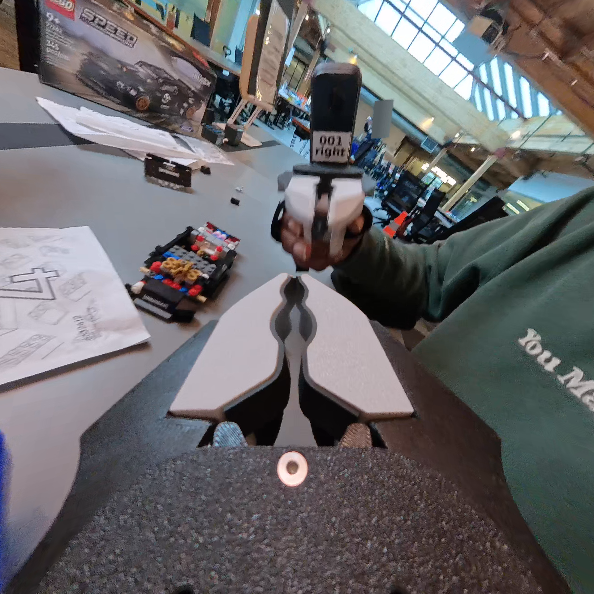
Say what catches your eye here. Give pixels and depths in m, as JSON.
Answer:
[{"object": "green sleeve", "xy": [482, 273], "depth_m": 0.308}, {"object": "partly stripped lego car", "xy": [189, 273], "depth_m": 0.240}, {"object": "printed white paper bag", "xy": [48, 295], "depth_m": 0.179}]

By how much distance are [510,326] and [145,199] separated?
1.454ft

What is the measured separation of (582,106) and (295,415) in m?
6.115

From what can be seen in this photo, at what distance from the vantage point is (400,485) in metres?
0.047

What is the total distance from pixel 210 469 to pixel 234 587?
0.056ft

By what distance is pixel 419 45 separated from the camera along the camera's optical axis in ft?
16.352

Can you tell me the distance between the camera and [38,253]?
195 mm

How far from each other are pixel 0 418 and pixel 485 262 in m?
0.433

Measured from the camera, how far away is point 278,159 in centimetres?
120.3

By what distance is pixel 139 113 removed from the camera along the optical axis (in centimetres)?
50.8

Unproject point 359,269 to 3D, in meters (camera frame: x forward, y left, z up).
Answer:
(0.350, -0.088, 0.039)

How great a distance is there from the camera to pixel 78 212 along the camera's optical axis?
10.05 inches

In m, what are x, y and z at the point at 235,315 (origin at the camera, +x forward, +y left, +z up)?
(0.096, 0.024, -0.007)

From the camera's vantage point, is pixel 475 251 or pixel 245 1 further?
pixel 245 1

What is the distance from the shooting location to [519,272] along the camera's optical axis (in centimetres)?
25.3

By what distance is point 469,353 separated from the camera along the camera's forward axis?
0.841 ft

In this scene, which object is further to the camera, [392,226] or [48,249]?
[392,226]

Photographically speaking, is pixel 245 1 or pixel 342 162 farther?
pixel 245 1
